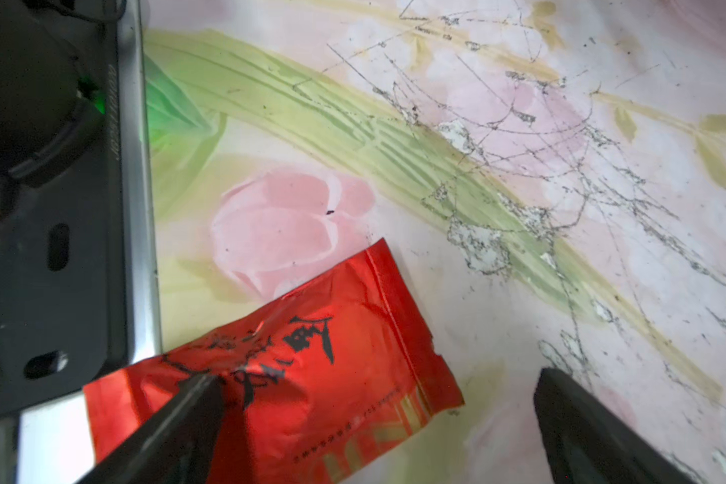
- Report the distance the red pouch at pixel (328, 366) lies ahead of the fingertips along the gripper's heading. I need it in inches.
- 0.3 in
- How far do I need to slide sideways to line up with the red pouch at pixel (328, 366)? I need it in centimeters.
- left: 1.5 cm
